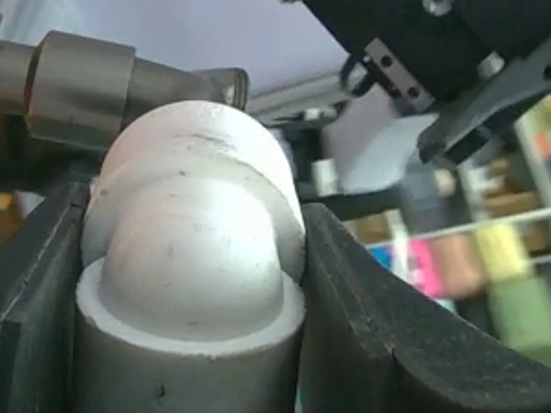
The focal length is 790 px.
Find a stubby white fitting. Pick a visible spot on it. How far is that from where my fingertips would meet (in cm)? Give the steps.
Where the fingertips would meet: at (193, 203), depth ≈ 14.9 cm
Stubby white fitting: at (191, 307), depth ≈ 10.2 cm
Forward = object depth - fingertip depth = 10.2 - 14.9 = -4.7 cm
Right of the fingertips ≈ 0.0 cm
Down from the fingertips ≈ 0.8 cm
Distance = sqrt(forward^2 + right^2 + down^2) = sqrt((-4.7)^2 + 0.0^2 + 0.8^2) = 4.8 cm
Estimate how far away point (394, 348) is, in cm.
7.6
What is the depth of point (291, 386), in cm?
10.8
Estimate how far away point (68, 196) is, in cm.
13.4
